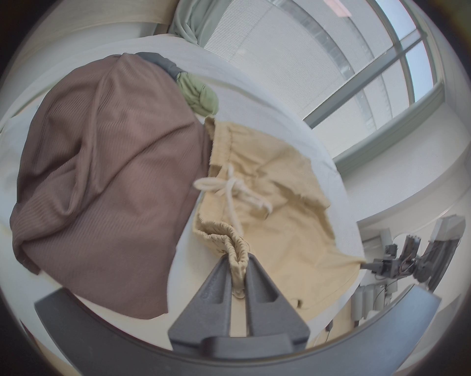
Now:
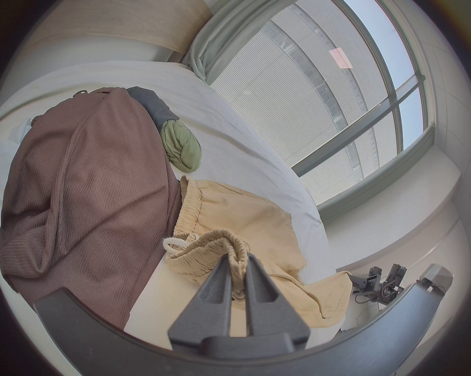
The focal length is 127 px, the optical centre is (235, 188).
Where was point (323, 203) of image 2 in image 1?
[337, 156]
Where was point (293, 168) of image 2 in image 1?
[304, 120]
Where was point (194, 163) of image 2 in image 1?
[213, 107]
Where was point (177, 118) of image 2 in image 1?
[187, 71]
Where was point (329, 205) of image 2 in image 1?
[344, 158]
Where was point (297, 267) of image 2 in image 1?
[323, 205]
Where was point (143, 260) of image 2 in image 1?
[184, 189]
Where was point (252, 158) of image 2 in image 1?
[263, 107]
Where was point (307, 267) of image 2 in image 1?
[331, 210]
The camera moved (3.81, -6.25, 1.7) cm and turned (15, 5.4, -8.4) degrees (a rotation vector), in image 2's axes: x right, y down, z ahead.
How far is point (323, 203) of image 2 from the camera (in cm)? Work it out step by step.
Same point in image 1: (337, 156)
Lens distortion: too large to triangulate
Depth ≈ 155.5 cm
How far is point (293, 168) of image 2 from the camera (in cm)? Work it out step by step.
Same point in image 1: (304, 120)
Lens distortion: too large to triangulate
Depth ≈ 143.1 cm
